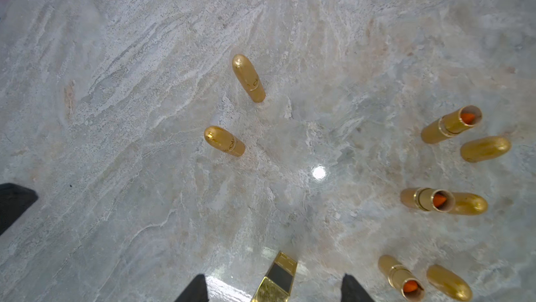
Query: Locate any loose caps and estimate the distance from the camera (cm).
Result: (x=485, y=148), 19 cm
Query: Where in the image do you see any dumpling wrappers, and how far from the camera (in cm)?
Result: This photo doesn't show any dumpling wrappers.
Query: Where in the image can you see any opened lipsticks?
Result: (x=450, y=123)
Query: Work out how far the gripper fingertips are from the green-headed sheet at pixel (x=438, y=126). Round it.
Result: I can't tell, because I don't see any green-headed sheet.
